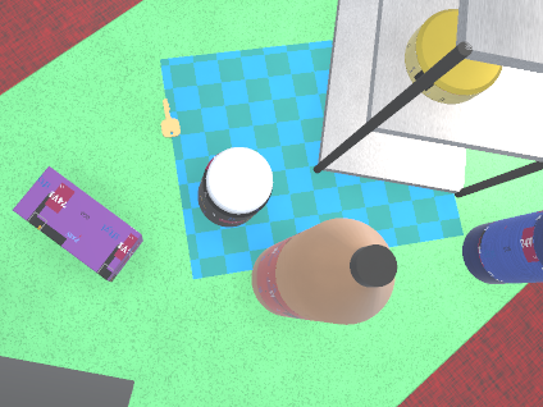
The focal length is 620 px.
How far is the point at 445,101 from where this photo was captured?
59.1 centimetres

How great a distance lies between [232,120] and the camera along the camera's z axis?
2.513 feet

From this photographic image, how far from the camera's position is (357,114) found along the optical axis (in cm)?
78.2

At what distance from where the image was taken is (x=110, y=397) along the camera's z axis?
0.460 m

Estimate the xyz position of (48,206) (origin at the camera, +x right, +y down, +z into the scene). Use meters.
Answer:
(-0.236, 0.003, 0.638)

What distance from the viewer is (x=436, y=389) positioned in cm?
166.0

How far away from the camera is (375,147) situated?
77.9 cm

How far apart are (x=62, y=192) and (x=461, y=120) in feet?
1.351

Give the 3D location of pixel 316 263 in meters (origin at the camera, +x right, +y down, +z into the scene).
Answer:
(0.035, 0.047, 0.493)

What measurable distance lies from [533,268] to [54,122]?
0.561m

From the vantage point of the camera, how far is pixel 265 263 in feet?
2.154

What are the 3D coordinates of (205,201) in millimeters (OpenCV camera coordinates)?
(-72, -2, 669)

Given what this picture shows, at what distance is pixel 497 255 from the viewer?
2.345 feet

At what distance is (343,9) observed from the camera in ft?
2.628
